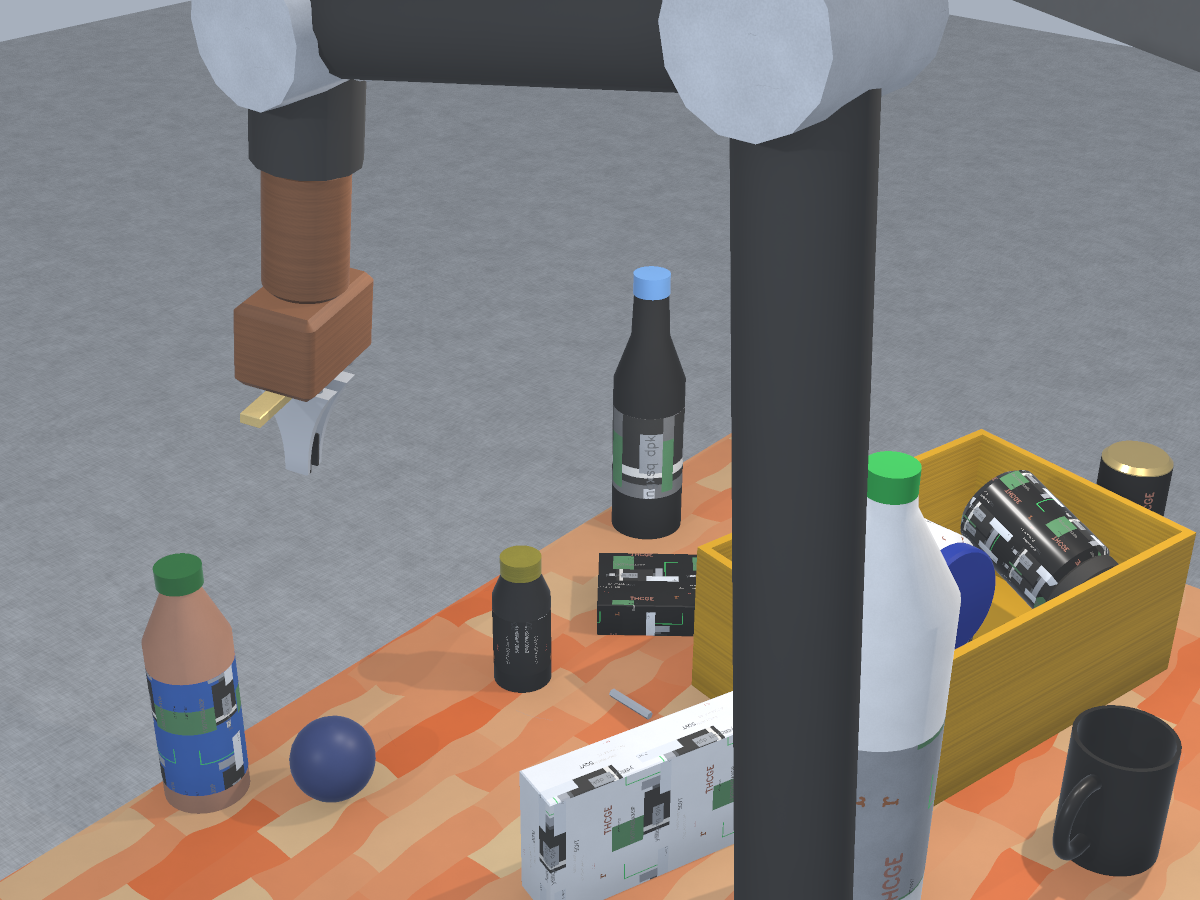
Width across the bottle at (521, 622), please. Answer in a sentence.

The bottle at (521, 622) is roughly 0.04 m across.

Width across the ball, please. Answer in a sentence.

The ball is roughly 0.05 m across.

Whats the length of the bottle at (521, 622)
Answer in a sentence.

A ruler laid along the bottle at (521, 622) would read about 0.11 m.

